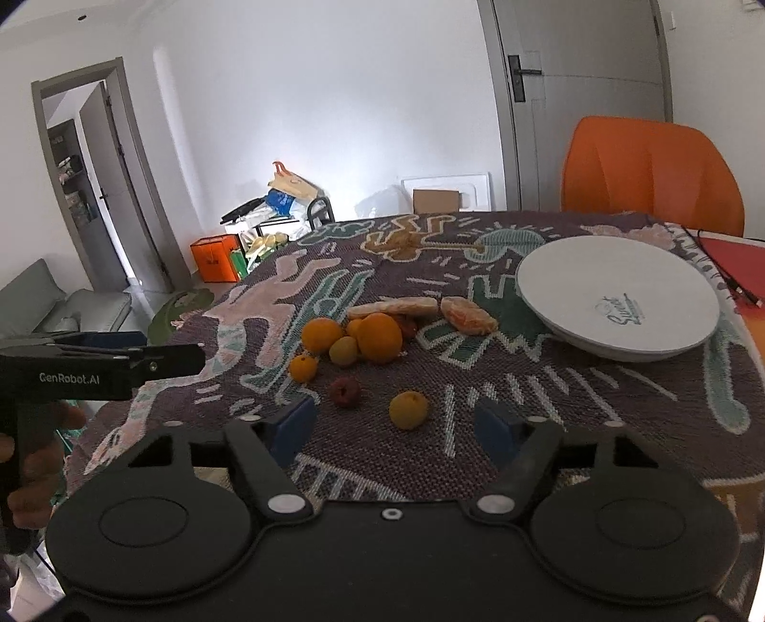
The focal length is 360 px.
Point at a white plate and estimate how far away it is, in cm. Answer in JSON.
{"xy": [617, 294], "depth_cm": 31.5}
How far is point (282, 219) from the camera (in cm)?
191.3
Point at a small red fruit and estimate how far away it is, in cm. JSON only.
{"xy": [344, 391], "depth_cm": 27.1}
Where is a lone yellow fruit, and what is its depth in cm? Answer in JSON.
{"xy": [408, 409], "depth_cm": 24.0}
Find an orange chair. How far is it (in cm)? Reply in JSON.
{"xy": [650, 172], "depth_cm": 61.9}
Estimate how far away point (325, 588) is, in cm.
3.8
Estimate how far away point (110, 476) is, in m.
0.051
